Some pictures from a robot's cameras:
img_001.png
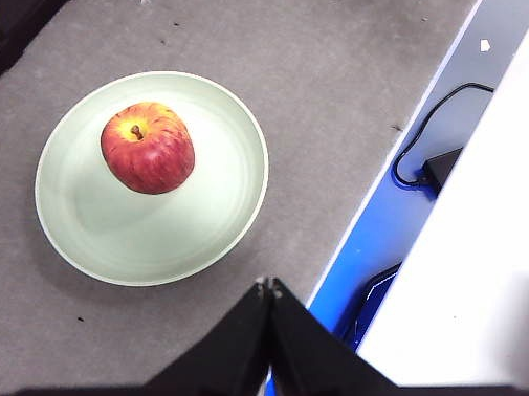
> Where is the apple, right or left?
left
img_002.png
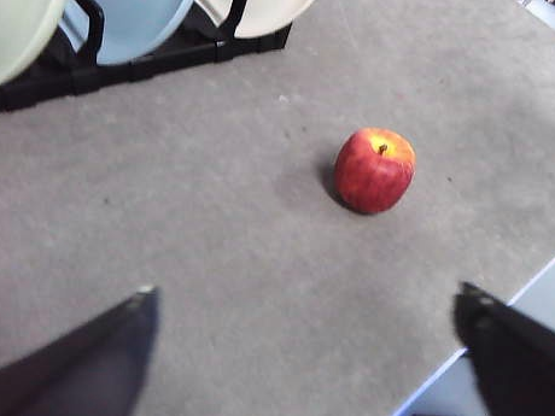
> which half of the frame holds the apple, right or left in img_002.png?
right
